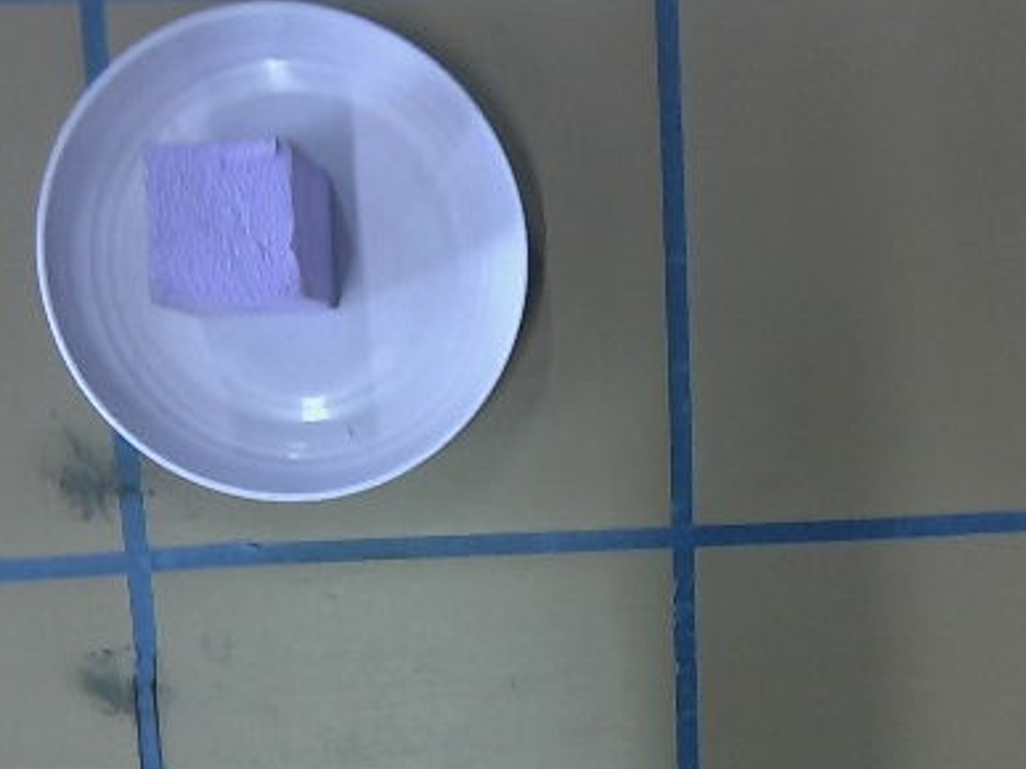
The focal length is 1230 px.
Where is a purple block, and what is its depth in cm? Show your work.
Location: (242, 210)
Edges: (150, 229), (333, 223)
Apparent size = sqrt((333 - 150)^2 + (229 - 223)^2) = 183 px
Real size ≈ 7.3 cm
Distance from the camera = focal length * real size / apparent size = 1230 * 7.3 / 183 = 49.1 cm
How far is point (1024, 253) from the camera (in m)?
0.547
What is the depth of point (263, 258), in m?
0.463
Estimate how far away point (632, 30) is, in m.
0.526
